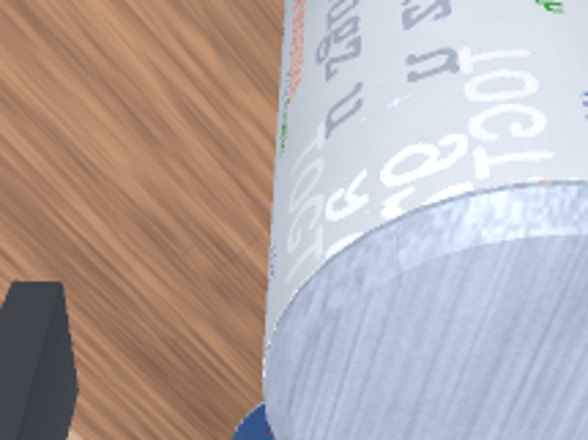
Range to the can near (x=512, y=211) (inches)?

The camera is 5.7in from the can near (x=512, y=211).

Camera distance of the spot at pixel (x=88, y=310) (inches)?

Estimated at 12.4in.

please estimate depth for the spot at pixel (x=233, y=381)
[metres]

Looks like 0.331m.

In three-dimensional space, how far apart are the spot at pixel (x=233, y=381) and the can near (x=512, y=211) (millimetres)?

Close to 197mm.

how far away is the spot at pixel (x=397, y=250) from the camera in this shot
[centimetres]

14.8cm.

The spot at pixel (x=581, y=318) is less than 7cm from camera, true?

No

